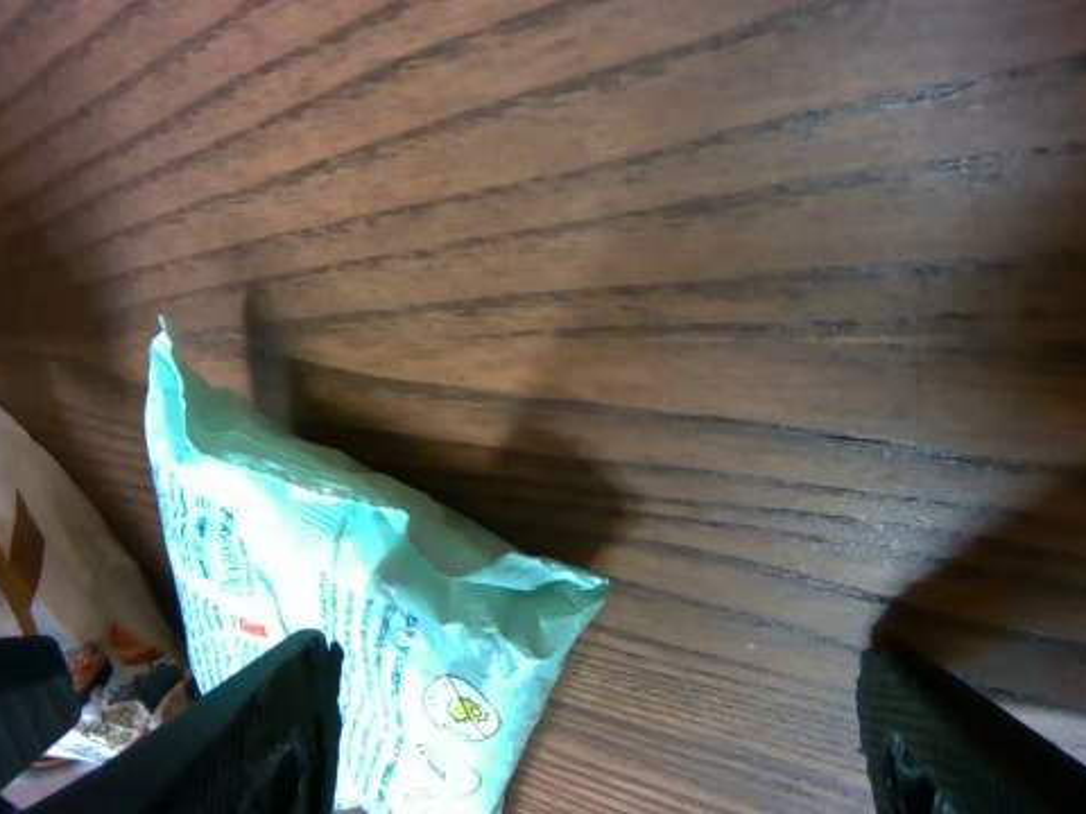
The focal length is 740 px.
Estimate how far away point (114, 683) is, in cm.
18.9
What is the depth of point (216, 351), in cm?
13.9
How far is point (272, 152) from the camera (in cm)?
10.7
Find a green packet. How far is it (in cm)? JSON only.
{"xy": [313, 546], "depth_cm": 10.8}
